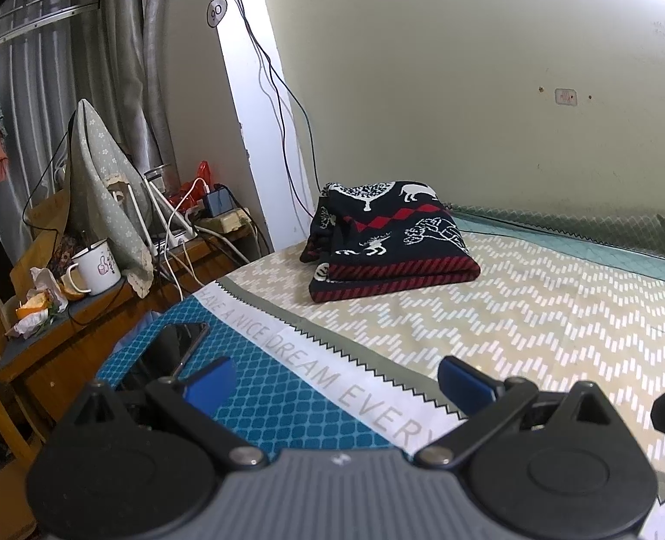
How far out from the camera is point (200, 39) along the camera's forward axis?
571 mm

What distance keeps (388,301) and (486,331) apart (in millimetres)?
112

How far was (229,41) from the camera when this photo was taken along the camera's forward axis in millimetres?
549

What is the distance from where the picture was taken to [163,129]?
32.81 inches

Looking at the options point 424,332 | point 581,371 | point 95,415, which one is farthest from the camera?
point 424,332

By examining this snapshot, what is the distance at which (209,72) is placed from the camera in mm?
605

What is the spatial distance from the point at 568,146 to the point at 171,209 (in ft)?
2.432

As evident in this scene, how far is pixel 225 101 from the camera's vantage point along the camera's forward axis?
2.007 ft

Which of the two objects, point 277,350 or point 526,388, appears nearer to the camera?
point 526,388

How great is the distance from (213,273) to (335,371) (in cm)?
50.8

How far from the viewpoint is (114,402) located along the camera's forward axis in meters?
0.071

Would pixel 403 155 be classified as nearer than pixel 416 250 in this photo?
No

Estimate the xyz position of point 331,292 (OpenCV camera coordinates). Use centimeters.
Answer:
(-0.1, 2.4, 35.8)

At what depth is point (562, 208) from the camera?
40.6cm

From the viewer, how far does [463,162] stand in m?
0.494

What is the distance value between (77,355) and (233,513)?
677 millimetres

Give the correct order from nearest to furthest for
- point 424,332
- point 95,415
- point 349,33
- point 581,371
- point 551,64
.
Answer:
point 95,415, point 581,371, point 424,332, point 551,64, point 349,33

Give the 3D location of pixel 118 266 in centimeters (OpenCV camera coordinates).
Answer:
(-43.5, -1.3, 55.2)

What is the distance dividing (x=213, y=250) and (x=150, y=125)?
54.0 centimetres

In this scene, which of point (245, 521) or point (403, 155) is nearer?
point (245, 521)

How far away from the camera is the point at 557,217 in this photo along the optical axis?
39.5 cm

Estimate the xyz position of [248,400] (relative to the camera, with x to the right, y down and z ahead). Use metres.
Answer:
(-0.072, 0.109, 0.250)

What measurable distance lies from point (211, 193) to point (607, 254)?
74.3 cm
